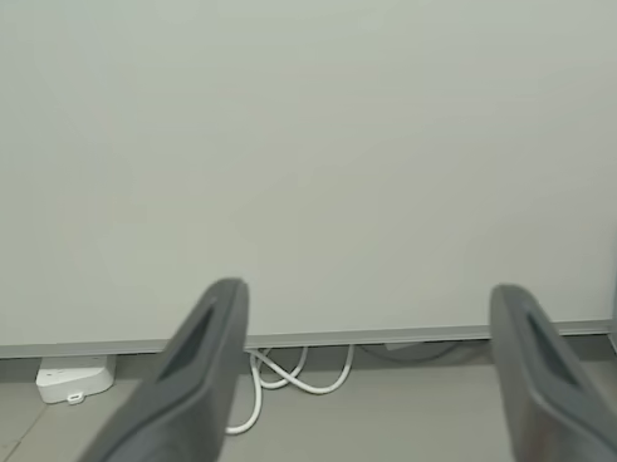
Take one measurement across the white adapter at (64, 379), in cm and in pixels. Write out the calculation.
Real size: about 9.9 cm
Edge pixels: (36, 381), (113, 378)
Size in pixels = sqrt((113 - 36)^2 + (381 - 378)^2) = 77 px
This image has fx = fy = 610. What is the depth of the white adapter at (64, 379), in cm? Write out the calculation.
Depth = focal length * real size / size in pixels = 610 * 9.9 / 77 = 78.4 cm
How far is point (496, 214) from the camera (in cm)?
65.8
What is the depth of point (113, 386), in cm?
83.4
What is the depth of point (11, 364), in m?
0.899
